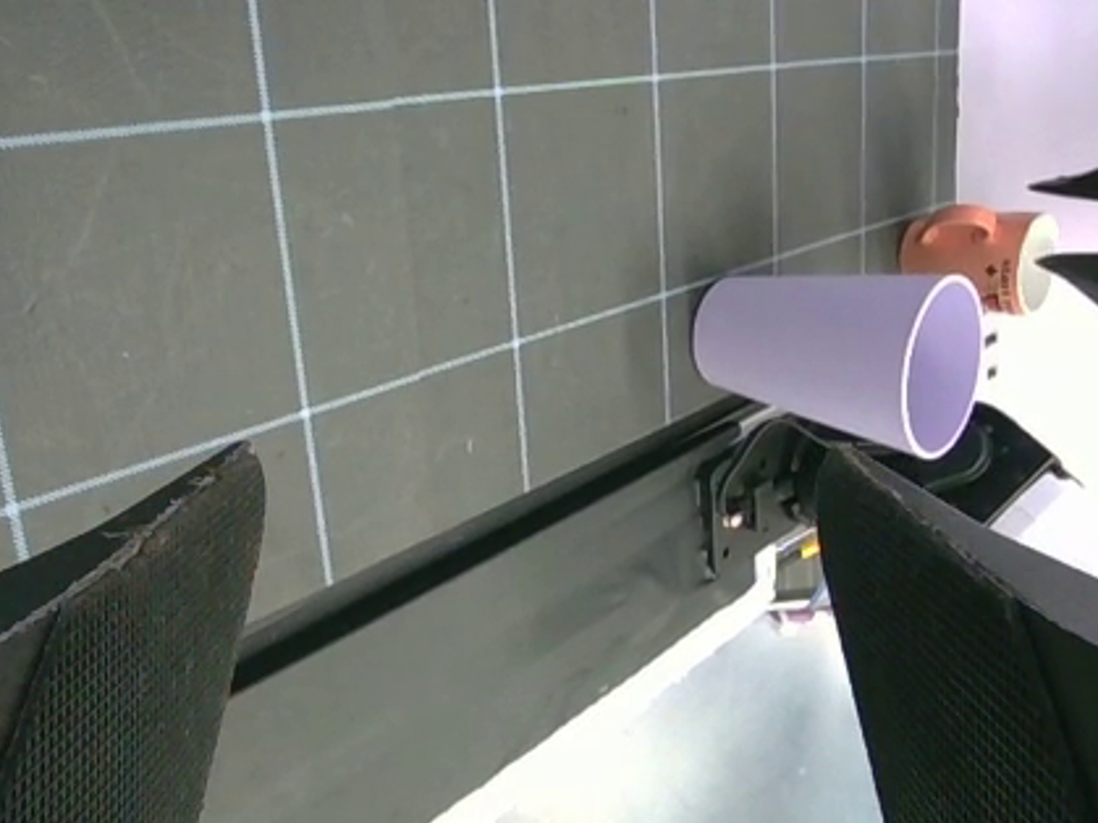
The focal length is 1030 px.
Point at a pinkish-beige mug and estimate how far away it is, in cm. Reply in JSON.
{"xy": [973, 242], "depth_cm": 65.5}
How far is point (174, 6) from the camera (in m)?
0.325
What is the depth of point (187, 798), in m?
0.108
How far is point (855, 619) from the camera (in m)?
0.120
